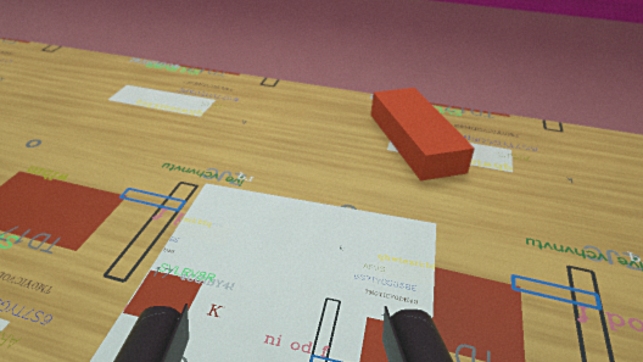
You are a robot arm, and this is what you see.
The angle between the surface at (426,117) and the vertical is 90 deg.
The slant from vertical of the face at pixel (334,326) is 90 deg.
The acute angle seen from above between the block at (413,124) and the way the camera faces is 19 deg.
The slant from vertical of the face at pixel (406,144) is 1 deg.
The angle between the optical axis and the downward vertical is 53 deg.
